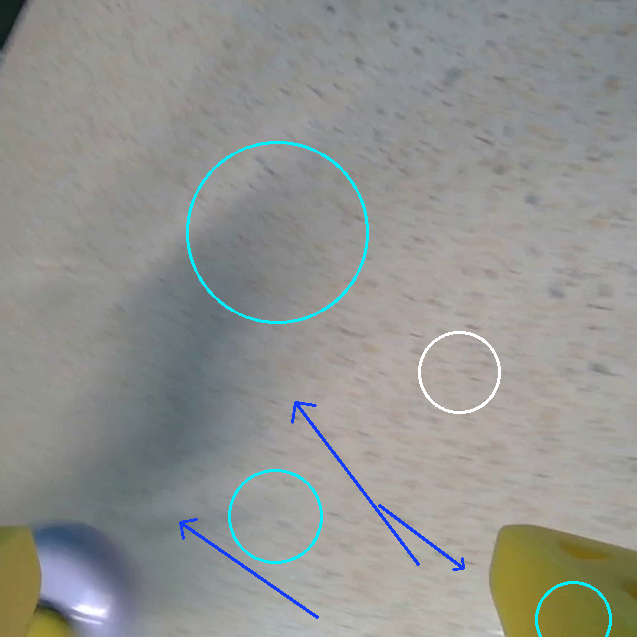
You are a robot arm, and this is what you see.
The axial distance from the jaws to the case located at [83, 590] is 5.1 cm.
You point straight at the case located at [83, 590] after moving 5.4 cm to the left and 7.0 cm down.
